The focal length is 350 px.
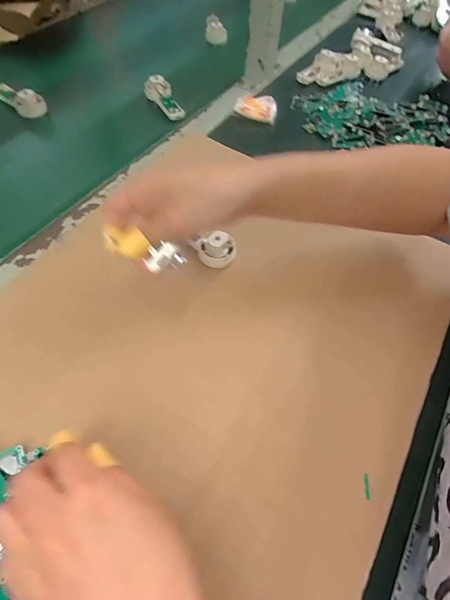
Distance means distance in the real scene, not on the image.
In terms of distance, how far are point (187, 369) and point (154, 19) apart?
1.45 metres

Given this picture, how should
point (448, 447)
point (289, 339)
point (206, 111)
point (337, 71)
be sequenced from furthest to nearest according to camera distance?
point (337, 71) > point (206, 111) > point (289, 339) > point (448, 447)

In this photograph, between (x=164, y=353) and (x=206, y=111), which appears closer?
(x=164, y=353)

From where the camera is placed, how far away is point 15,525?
19.1 cm

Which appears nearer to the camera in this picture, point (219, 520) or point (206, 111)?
point (219, 520)

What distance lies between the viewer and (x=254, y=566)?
0.28 metres

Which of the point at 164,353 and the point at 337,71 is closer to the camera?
the point at 164,353

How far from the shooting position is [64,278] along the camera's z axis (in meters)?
0.35

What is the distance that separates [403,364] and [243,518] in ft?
0.70

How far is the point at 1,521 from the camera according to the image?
0.19 metres

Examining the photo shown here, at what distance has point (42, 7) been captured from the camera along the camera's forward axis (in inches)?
26.95

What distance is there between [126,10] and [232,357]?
54.97 inches

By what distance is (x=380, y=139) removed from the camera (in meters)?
0.51

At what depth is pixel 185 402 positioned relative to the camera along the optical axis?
1.158 ft

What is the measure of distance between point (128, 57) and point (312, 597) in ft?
5.42

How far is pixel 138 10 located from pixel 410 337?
1.44 metres

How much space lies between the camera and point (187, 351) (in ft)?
1.20

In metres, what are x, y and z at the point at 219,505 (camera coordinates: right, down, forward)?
(-0.004, 0.180, 0.313)

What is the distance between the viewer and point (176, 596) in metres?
0.17

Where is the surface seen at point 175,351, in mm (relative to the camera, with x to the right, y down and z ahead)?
(-50, 53, 363)

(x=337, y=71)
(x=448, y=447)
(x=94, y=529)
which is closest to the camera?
(x=94, y=529)

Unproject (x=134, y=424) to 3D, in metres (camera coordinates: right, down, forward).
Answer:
(-0.085, 0.117, 0.338)

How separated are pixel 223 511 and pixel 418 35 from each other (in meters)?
1.05
